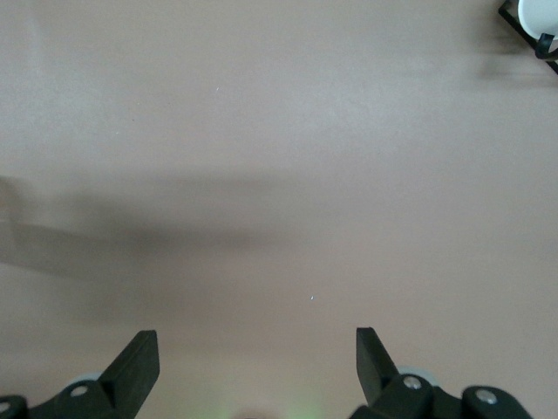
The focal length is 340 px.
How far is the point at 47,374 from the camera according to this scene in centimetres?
67.9

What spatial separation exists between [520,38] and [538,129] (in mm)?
144

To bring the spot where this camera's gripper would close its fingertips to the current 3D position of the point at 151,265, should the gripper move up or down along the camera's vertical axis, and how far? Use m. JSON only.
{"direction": "down", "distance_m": 0.042}

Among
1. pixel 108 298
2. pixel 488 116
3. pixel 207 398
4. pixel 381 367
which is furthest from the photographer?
pixel 207 398

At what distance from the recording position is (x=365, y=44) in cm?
52.5

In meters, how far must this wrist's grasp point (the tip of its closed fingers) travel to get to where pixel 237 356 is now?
0.548

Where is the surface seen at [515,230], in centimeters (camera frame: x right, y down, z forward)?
(40.7, 3.5, 58.0)

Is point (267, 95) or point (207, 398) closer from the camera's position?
point (267, 95)

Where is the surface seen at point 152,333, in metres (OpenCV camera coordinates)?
(-0.059, 0.055, 0.153)

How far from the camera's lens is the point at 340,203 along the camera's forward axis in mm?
583

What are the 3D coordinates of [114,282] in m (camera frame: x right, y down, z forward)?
(-0.314, 0.135, 0.632)

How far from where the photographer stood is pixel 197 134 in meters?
0.565

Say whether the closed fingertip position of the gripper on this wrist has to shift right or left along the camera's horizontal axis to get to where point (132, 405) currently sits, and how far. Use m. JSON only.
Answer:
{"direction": "left", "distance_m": 0.044}

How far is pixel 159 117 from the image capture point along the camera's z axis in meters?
0.562

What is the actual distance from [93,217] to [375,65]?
0.550 m

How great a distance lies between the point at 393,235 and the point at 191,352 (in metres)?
0.446

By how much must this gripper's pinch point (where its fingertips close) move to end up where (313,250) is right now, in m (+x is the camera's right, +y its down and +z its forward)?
(0.068, 0.010, 0.439)

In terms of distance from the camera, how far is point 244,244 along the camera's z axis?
1.988ft

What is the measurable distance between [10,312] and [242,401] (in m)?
0.487

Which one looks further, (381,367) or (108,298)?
(108,298)

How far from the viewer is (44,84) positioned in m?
0.556

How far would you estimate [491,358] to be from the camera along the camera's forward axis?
2.091ft

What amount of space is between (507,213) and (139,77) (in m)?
0.661

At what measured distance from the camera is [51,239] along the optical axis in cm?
61.7

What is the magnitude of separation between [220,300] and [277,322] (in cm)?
11.6

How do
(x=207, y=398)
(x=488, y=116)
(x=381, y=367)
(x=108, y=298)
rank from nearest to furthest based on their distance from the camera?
(x=381, y=367) → (x=488, y=116) → (x=108, y=298) → (x=207, y=398)

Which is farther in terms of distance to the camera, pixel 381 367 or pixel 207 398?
pixel 207 398
